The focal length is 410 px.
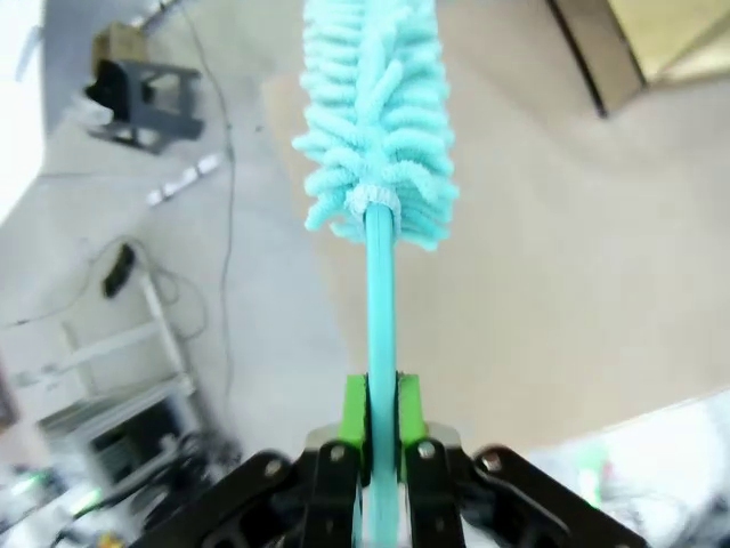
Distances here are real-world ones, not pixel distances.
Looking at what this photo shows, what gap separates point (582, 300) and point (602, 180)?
0.143 metres

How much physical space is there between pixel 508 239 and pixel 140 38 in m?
2.109

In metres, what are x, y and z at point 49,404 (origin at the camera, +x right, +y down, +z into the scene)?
(-1.801, 0.688, 1.745)

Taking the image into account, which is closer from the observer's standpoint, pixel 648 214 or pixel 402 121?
pixel 402 121

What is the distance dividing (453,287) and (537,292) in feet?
0.334

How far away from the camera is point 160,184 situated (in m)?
1.668

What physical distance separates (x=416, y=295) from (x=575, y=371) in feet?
0.730

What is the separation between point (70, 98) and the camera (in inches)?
71.39

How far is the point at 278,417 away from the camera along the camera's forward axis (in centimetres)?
167.8

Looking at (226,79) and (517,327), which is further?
(226,79)

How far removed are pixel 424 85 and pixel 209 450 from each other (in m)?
1.932

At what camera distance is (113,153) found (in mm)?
1741

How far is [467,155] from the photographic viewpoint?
458 mm

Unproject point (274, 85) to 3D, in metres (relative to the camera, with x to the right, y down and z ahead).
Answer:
(-0.133, -0.270, 0.515)

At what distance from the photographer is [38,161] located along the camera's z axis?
72.2 cm

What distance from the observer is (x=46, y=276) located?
211.2 centimetres

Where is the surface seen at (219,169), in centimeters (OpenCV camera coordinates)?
(-61.4, -45.5, 156.4)

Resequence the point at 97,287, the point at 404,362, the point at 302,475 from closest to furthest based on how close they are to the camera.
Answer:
the point at 302,475 → the point at 404,362 → the point at 97,287

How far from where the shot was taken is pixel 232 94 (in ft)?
4.926

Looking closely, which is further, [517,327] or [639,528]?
[639,528]

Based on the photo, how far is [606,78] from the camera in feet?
1.285

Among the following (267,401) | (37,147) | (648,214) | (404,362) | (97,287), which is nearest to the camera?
(648,214)

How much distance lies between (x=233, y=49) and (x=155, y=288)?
113.2 cm
